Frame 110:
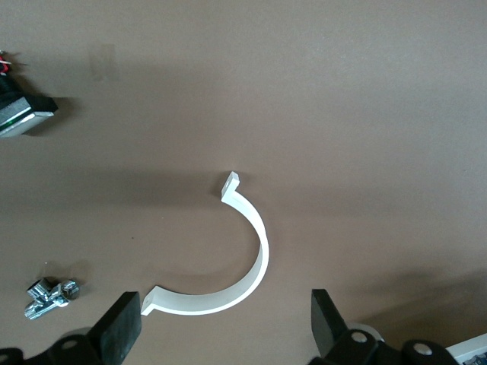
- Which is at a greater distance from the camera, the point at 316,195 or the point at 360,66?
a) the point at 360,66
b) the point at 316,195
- b)
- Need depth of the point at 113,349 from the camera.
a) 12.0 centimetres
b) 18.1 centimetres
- a)
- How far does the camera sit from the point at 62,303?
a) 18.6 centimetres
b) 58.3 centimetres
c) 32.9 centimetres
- c)
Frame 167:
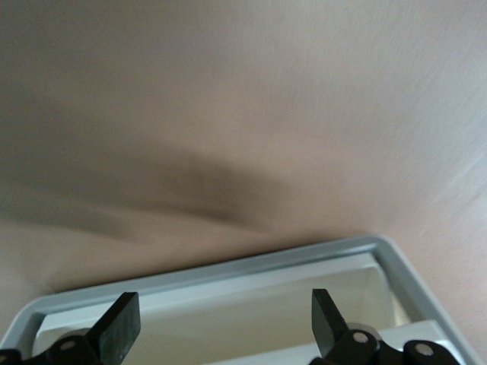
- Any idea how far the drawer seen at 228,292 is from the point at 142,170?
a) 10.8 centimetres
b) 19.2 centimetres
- a)
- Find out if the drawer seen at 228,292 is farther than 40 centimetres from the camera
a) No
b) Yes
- a)
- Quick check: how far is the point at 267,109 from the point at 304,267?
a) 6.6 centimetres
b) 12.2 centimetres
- b)
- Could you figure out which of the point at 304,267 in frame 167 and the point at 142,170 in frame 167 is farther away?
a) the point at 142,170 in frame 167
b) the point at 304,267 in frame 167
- b)
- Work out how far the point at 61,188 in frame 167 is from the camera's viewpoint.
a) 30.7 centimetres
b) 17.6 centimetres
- b)
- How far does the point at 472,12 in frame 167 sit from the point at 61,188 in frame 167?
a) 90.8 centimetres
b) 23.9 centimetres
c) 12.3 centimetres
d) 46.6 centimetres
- b)
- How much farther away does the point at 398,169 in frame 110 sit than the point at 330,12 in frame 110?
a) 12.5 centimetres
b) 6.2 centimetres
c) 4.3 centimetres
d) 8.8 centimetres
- b)
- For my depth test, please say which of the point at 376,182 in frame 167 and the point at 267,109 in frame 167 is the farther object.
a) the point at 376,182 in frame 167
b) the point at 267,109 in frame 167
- a)
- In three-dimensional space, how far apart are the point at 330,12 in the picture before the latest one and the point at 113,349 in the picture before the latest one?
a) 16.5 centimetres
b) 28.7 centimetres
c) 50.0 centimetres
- b)
